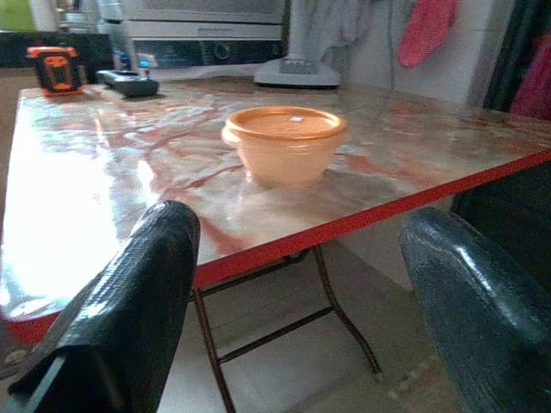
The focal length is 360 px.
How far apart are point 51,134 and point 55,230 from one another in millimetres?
271

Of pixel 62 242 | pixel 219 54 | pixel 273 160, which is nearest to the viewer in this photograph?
pixel 62 242

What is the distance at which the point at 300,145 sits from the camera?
32.7 centimetres

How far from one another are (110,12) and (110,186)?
903 mm

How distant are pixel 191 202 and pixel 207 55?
0.905 meters

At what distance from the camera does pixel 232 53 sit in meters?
1.124

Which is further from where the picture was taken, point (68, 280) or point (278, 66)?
point (278, 66)

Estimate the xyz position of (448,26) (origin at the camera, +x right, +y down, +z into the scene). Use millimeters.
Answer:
(424, -444, 851)

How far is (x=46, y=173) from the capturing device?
1.204ft

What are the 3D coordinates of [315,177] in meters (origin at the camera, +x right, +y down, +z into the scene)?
(0.041, -0.031, 0.365)

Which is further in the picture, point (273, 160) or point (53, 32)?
point (53, 32)

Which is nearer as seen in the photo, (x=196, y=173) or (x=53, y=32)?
(x=196, y=173)

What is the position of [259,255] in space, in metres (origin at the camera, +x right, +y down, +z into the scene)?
(-0.012, 0.037, 0.264)

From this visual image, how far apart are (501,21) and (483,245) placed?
1.024m

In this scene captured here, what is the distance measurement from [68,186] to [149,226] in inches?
12.33

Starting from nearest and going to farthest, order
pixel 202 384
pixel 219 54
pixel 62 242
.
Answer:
1. pixel 62 242
2. pixel 202 384
3. pixel 219 54

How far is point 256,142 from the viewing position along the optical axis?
1.082 feet

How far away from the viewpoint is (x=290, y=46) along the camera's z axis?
0.988 metres

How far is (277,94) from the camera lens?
2.737ft

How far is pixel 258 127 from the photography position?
0.379m

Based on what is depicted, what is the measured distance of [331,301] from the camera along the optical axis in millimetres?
1039

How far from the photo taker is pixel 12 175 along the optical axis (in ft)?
1.177

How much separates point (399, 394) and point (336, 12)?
106.8cm
